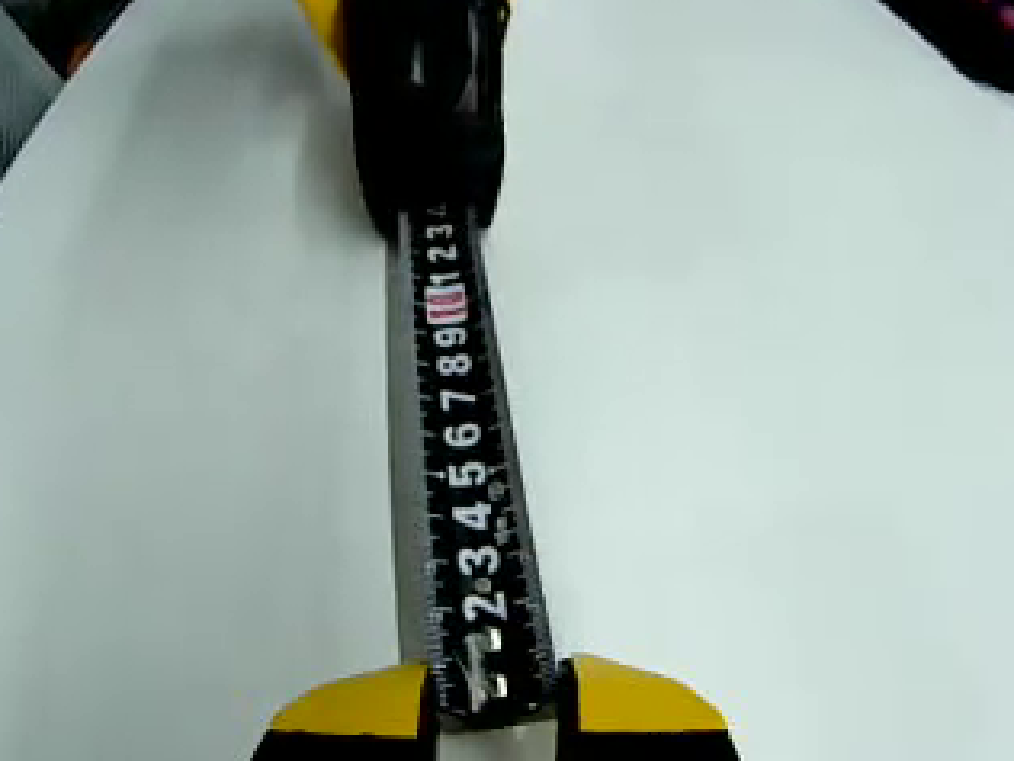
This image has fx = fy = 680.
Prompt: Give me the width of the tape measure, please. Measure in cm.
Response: 2.5 centimeters

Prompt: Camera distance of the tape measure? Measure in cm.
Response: 12.7 centimeters

